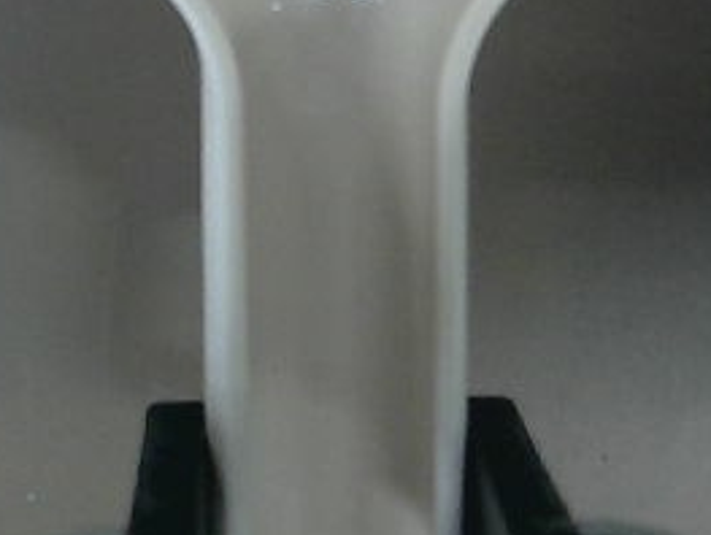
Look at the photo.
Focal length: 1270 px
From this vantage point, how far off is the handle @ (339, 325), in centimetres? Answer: I'd estimate 16.3cm.
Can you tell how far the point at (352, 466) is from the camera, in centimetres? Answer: Roughly 16.6cm from the viewpoint.
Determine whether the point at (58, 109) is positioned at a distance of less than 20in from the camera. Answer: yes
